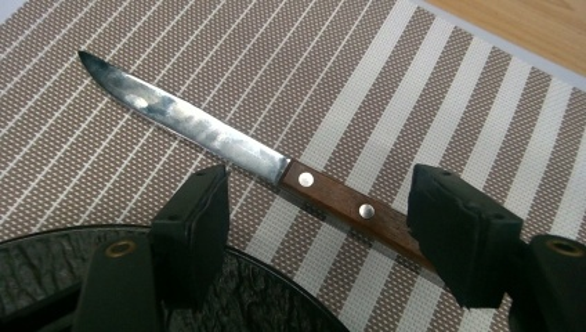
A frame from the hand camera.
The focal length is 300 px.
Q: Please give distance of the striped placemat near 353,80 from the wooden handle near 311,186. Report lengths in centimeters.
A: Roughly 6.0 centimeters.
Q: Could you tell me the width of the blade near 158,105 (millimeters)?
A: Roughly 14 millimeters.
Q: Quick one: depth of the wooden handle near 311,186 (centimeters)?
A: Roughly 12.5 centimeters.
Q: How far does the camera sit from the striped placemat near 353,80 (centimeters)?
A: Roughly 14.9 centimeters.
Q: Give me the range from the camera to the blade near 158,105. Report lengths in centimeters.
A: Roughly 13.4 centimeters.
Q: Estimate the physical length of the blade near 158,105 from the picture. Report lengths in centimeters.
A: Roughly 10.4 centimeters.
